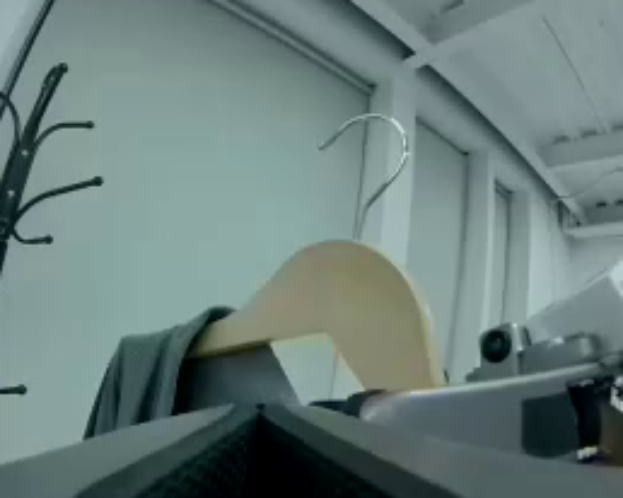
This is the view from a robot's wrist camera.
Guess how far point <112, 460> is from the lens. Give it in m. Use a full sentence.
Looking through the camera, point <112, 460> is about 0.067 meters away.
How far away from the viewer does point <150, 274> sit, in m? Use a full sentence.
The z-distance from the camera to point <150, 274> is 1.159 meters.
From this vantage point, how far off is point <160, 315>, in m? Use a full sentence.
Point <160, 315> has a depth from the camera of 1.173 meters.
